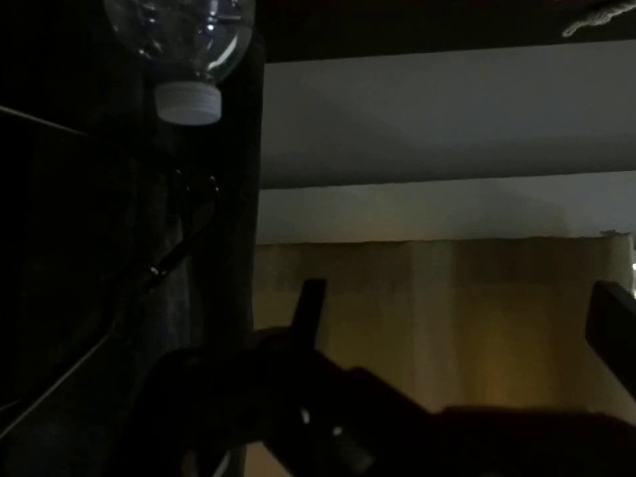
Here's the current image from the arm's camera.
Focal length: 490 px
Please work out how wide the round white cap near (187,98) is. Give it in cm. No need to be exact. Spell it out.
three centimetres

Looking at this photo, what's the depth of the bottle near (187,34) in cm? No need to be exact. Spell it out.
twenty-one centimetres

